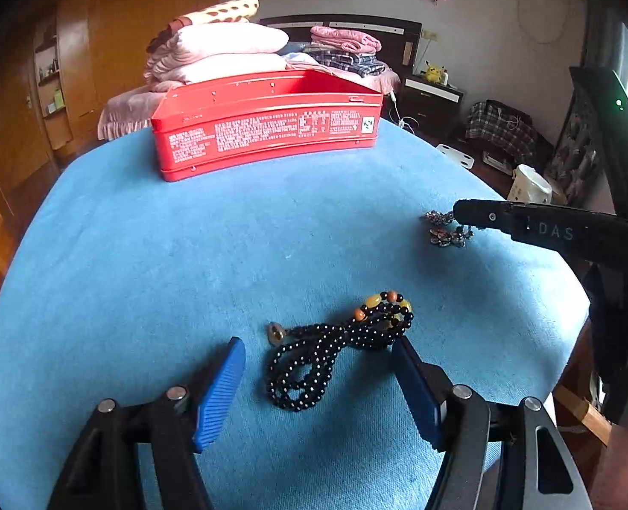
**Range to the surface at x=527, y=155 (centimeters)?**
142.7 cm.

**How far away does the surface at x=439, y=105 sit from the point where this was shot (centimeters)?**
165.2 cm.

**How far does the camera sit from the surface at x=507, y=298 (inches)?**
5.6 in.

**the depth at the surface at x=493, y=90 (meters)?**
1.525 m.

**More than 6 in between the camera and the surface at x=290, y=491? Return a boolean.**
False

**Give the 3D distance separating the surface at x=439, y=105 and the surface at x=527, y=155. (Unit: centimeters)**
80.3 cm.

